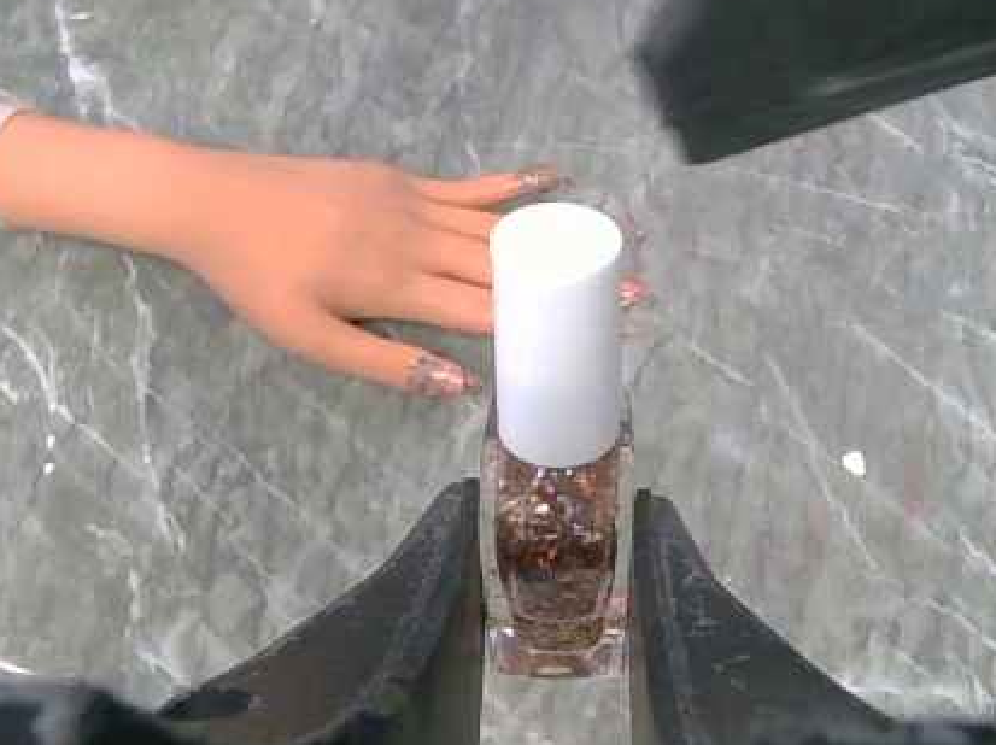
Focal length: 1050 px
The real width of the white cap seen at (553,247) is roughly 1.4 cm.
In real life, the white cap seen at (553,247) is about 3.2 cm long.
A grasp on the small bottle requires a jaw opening of about 1.8 cm.
